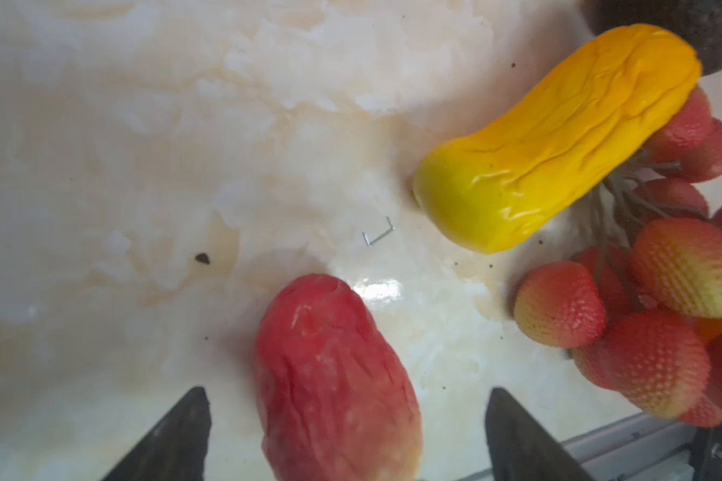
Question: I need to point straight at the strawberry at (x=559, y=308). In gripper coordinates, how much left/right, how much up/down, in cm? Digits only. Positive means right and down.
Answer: 9.6, 2.4

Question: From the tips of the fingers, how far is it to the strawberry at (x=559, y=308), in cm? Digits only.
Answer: 11.7

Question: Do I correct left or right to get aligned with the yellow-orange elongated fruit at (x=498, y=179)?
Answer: right

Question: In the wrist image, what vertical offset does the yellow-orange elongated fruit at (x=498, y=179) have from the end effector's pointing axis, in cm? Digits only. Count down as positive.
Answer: -4.2

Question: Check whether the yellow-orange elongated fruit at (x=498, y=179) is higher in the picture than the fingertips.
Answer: yes

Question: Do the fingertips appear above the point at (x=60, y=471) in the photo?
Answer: yes

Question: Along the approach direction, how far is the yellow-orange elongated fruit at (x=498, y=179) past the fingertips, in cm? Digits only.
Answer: 4.5

